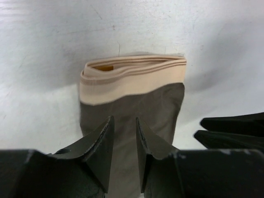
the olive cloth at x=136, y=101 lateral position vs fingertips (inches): right: 0.4
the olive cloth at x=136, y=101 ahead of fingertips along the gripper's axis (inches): 2.4
